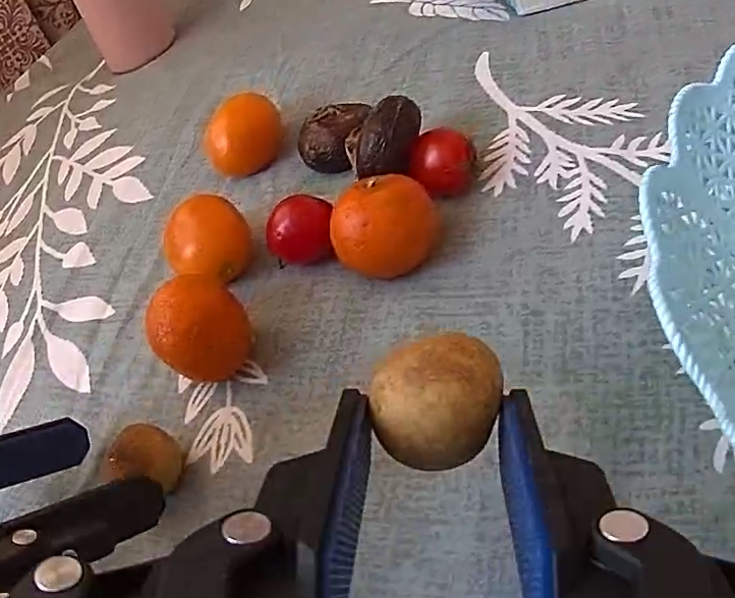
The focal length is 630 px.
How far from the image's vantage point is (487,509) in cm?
16.5

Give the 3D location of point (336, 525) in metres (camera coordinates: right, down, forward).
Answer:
(-0.005, 0.033, 0.087)

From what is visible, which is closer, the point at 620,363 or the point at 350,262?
the point at 620,363

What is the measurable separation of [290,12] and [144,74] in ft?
0.396

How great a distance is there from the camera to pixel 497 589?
150 mm

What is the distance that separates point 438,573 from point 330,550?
9.0 cm

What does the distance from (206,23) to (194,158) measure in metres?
0.208

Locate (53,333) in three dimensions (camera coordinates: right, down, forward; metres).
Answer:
(-0.153, 0.019, 0.278)

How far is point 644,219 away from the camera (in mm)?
147

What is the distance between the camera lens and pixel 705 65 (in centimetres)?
25.5

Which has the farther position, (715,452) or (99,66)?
(99,66)

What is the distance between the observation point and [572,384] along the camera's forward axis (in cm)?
18.1

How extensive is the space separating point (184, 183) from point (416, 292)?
0.540 ft

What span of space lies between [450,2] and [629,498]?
0.322 metres

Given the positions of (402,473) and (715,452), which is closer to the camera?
(715,452)

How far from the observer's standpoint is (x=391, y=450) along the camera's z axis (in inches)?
4.76

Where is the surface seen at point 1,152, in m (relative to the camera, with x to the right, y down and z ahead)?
(-0.298, -0.111, 0.433)

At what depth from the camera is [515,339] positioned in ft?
0.653

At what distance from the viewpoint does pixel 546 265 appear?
214 mm

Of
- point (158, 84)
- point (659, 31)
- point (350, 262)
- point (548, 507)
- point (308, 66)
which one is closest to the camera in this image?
point (548, 507)

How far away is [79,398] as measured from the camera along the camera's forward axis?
24.6 centimetres

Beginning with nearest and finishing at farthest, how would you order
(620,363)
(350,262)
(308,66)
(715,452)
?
(715,452) < (620,363) < (350,262) < (308,66)

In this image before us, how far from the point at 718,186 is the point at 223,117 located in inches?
8.95
